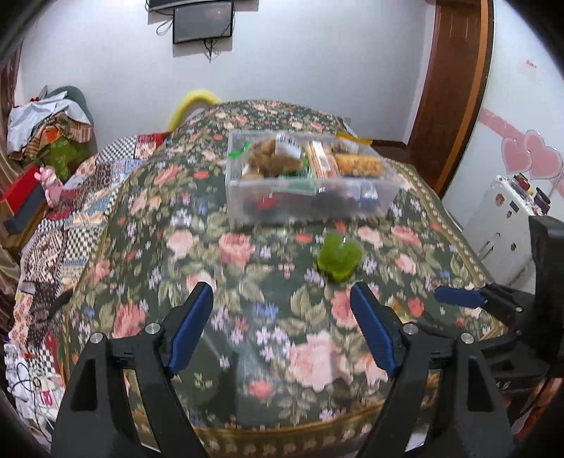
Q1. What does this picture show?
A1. Black robot grippers reach toward a table with a floral cover, where a green object sits in front of a clear bin of packaged items.

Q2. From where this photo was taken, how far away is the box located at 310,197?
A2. 27.3 centimetres.

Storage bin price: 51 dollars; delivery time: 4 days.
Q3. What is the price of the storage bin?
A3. 51 dollars

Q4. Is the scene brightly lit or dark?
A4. Bright

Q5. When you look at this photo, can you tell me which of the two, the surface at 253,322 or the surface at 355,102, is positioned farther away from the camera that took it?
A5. The surface at 355,102.

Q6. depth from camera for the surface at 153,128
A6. 130.2 centimetres.

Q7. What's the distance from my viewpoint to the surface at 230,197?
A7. 24.6 centimetres.

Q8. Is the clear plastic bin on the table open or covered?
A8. The clear plastic bin is open at the top.

